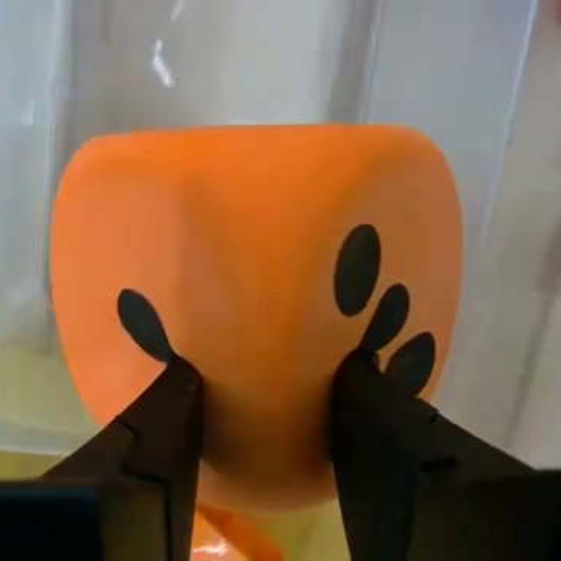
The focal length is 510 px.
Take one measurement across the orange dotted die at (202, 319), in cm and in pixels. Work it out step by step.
Physical size ≈ 9.3 cm
Edges: (59, 322), (454, 314)
Apparent size = √((454 - 59)² + (322 - 314)²) = 395 px
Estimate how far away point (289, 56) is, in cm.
19.3
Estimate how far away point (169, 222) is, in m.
0.089
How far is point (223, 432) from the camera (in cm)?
9.1
